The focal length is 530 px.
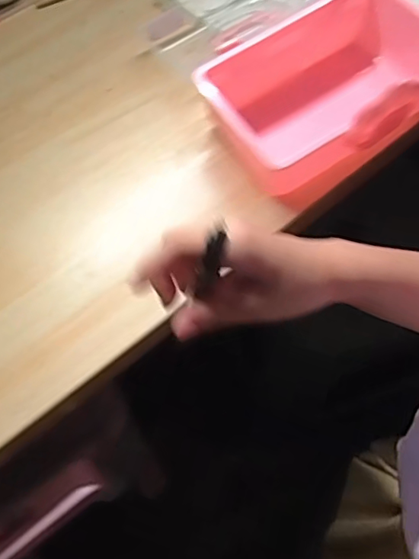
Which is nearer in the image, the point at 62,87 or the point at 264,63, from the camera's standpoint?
the point at 264,63

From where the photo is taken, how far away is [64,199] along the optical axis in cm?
44.8

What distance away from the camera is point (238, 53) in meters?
0.413

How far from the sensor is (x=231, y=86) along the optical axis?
0.428 metres

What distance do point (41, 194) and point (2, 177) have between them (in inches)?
1.73

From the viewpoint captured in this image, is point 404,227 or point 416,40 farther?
point 404,227

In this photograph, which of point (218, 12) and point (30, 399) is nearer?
point (30, 399)

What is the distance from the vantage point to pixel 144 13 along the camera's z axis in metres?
0.522

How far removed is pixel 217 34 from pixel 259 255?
12.57 inches

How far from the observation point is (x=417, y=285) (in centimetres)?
31.9

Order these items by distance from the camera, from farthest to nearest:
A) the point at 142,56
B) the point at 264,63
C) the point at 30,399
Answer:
the point at 142,56 > the point at 264,63 > the point at 30,399

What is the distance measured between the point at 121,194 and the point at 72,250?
2.54 inches

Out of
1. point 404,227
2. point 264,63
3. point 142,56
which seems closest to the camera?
point 264,63

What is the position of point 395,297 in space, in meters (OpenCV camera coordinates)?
(0.107, 0.008, 0.325)

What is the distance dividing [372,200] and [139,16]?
502mm

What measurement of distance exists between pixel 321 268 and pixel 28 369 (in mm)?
225

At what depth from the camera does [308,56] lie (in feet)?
1.496

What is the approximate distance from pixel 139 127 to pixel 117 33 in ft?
0.412

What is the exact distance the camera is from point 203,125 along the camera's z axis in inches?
18.32

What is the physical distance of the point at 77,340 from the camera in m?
0.401

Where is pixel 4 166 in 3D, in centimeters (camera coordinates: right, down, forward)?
(-18.8, -10.3, 46.2)

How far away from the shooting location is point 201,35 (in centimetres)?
50.1

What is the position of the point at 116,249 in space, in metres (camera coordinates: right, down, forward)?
(-0.076, -0.026, 0.428)
